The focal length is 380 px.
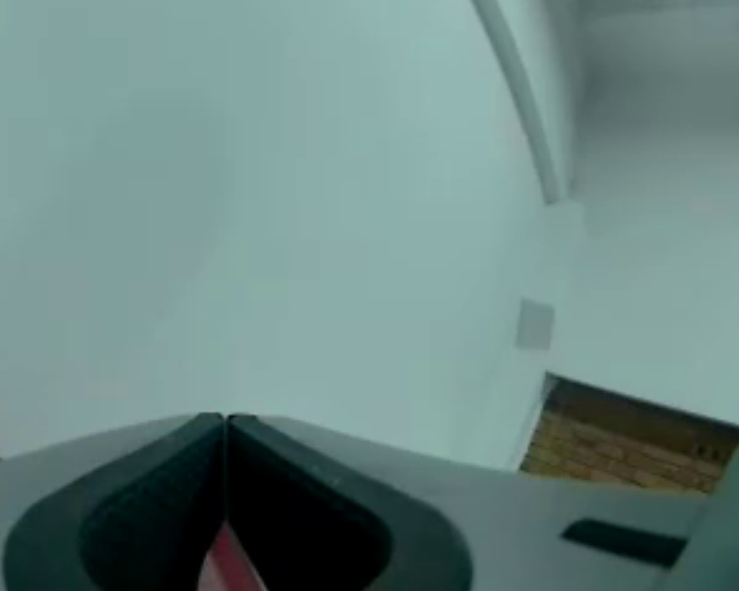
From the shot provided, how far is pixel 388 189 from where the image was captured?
0.741 m

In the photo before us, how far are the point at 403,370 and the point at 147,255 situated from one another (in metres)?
0.704

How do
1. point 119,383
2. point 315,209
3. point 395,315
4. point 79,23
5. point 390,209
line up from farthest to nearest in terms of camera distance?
1. point 395,315
2. point 390,209
3. point 315,209
4. point 119,383
5. point 79,23

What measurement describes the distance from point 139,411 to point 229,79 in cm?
45.3

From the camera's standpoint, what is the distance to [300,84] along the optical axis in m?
0.509

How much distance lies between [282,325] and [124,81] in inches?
16.46

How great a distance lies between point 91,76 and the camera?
27.5cm

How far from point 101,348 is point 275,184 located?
0.322 m

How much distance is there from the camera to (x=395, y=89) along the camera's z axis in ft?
2.306

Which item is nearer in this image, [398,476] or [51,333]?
[398,476]

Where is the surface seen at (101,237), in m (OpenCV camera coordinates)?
(-0.280, -0.056, 0.331)

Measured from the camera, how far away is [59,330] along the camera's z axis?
314 mm

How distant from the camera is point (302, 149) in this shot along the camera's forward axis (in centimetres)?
54.2

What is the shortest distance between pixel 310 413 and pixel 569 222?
153.1 cm

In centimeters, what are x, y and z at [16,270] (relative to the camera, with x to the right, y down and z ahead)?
(-33.8, -1.3, 26.3)

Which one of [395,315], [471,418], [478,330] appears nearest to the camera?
[395,315]

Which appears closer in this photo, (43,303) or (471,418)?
(43,303)

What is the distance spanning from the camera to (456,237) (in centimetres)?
103.2

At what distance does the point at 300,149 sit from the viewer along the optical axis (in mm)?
537

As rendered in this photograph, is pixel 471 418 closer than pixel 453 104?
No

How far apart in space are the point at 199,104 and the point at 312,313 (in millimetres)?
379

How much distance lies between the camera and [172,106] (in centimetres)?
35.9

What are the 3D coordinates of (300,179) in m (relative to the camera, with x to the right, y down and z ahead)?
(-0.097, -0.173, 0.551)
